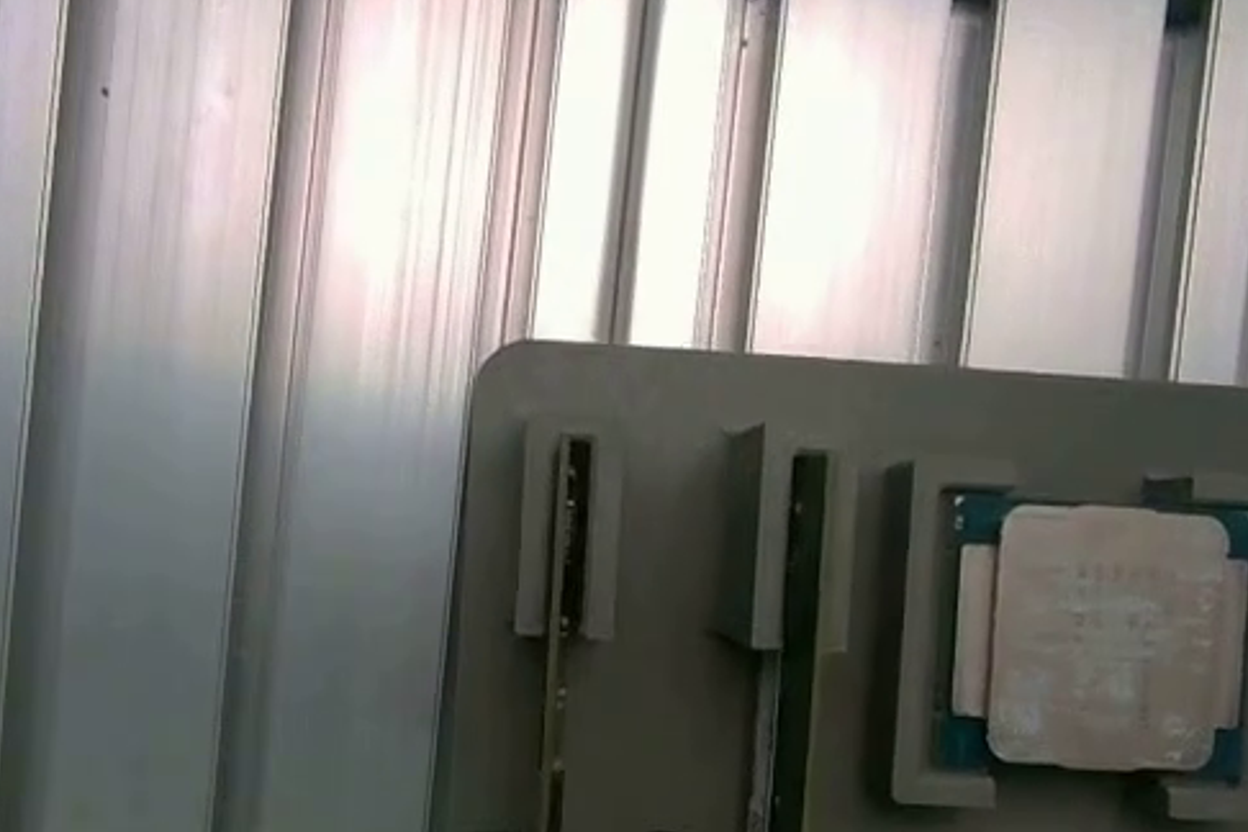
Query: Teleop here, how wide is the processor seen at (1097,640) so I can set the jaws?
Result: Roughly 49 millimetres
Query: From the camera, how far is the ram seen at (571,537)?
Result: Roughly 158 millimetres
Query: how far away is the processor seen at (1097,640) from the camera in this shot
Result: Roughly 165 millimetres
